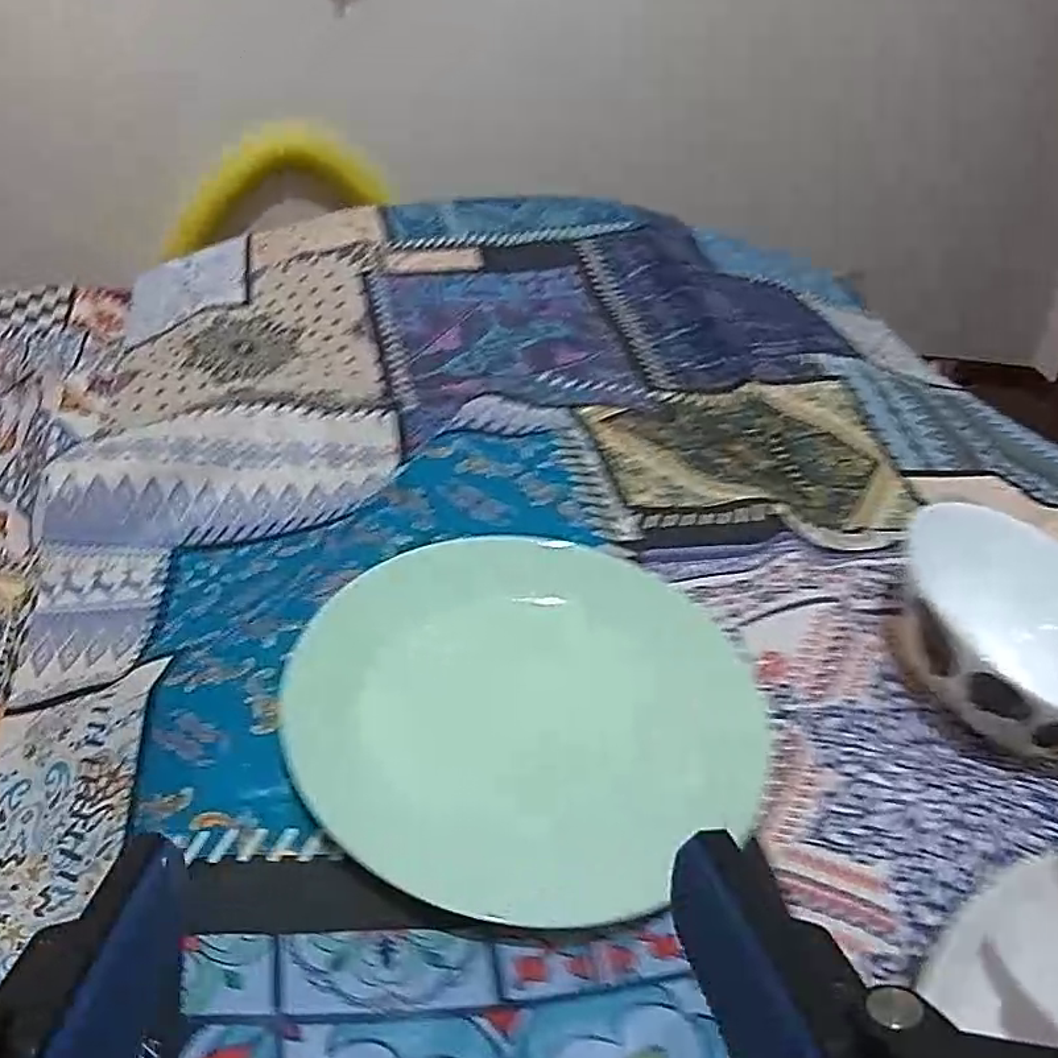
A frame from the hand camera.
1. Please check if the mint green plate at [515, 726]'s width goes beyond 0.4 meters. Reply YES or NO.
NO
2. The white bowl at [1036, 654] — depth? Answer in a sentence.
The camera depth at the white bowl at [1036, 654] is 0.320 meters.
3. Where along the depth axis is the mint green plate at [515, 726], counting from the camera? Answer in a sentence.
The mint green plate at [515, 726] has a depth from the camera of 0.305 meters.
